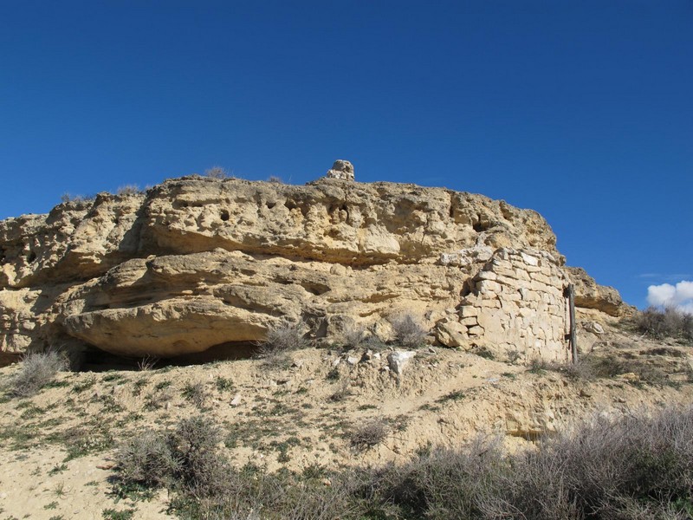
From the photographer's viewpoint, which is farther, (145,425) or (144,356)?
(144,356)

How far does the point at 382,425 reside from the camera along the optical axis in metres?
8.11

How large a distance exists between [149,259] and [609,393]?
10.1 m

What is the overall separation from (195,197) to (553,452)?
9834 mm

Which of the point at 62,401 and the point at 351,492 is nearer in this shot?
the point at 351,492

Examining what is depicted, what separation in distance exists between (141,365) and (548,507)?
1003 cm

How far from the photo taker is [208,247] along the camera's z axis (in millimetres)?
12859

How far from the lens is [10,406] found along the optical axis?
10.4 meters

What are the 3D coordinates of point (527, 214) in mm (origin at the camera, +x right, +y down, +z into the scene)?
(5314, -1338, 15852)

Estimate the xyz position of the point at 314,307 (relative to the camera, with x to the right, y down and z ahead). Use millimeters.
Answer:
(-724, 1053, 12016)

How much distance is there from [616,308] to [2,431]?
16.6 m

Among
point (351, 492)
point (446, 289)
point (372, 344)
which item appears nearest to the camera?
point (351, 492)

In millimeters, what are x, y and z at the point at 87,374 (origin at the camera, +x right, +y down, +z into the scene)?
(-5613, 2483, 11656)

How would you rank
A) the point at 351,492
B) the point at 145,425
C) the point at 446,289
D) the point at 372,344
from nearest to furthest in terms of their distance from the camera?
1. the point at 351,492
2. the point at 145,425
3. the point at 372,344
4. the point at 446,289

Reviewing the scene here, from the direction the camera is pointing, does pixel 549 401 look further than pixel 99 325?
No

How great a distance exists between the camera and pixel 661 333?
52.1ft

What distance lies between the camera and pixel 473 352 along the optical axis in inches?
424

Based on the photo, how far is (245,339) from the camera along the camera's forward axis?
12.0 metres

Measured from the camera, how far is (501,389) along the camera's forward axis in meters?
9.08

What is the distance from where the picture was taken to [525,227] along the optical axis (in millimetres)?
15617

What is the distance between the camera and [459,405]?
28.6 feet

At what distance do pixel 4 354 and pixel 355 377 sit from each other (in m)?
9.70

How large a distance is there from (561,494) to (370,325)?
21.5 feet
